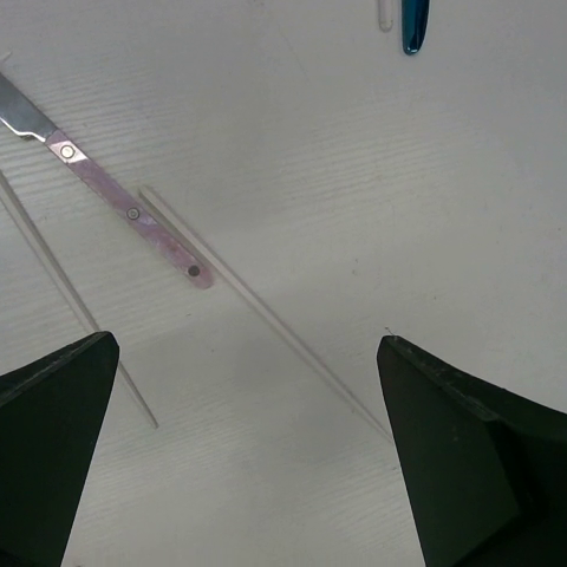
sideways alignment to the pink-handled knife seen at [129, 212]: 7cm left
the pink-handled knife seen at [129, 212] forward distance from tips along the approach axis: 11cm
